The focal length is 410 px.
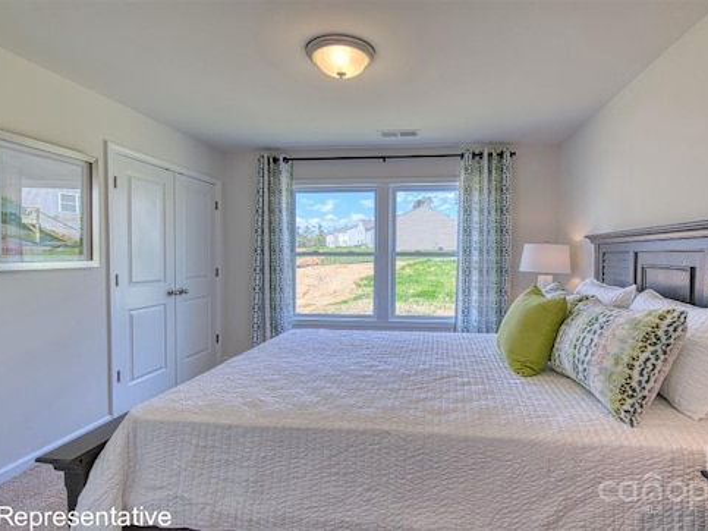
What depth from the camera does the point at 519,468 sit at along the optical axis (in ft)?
4.07

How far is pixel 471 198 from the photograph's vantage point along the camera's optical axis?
12.9 feet

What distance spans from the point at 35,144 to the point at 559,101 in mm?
3330

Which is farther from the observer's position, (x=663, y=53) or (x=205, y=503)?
(x=663, y=53)

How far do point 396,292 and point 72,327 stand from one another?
274 cm

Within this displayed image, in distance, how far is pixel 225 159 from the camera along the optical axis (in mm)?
4554

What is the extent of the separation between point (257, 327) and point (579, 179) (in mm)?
3431

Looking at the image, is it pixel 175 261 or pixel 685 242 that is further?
pixel 175 261

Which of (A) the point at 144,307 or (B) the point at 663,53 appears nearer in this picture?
(B) the point at 663,53

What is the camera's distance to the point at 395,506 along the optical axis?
131 centimetres

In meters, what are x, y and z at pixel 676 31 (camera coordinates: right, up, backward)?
(1.53, 1.11, -1.80)

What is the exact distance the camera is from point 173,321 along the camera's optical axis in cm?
388

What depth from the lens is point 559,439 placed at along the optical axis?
4.06ft

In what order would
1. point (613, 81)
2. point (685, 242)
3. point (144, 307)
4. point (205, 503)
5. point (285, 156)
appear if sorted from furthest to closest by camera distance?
1. point (285, 156)
2. point (144, 307)
3. point (613, 81)
4. point (685, 242)
5. point (205, 503)

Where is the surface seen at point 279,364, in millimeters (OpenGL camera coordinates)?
(-372, -506, -2115)

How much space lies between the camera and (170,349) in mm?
3845

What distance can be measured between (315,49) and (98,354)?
8.44 ft

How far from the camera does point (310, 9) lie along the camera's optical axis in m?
1.81

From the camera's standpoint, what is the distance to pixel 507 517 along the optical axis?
1.24 metres

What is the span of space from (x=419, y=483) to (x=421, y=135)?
10.0 ft

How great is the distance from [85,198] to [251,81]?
140 centimetres

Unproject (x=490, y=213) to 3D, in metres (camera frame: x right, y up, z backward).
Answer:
(1.35, 0.51, -3.89)

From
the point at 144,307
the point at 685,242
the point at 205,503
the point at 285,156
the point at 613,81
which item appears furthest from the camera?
the point at 285,156
